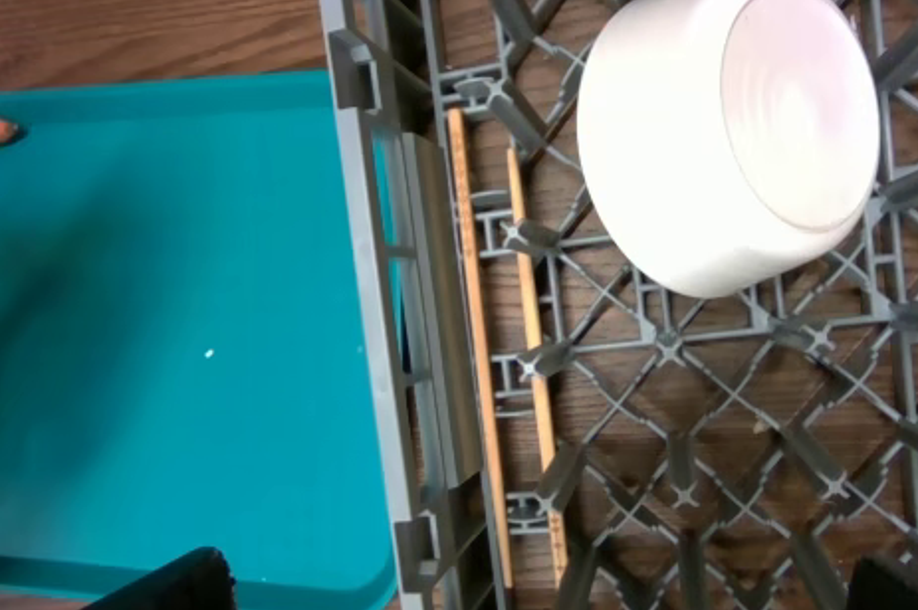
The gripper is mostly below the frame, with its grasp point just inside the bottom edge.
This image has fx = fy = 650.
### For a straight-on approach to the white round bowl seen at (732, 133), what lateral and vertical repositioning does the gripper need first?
6.0 centimeters to the right and 4.9 centimeters up to line up with the white round bowl seen at (732, 133).

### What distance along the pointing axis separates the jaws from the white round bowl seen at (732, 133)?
About 14.0 centimeters along the axis.

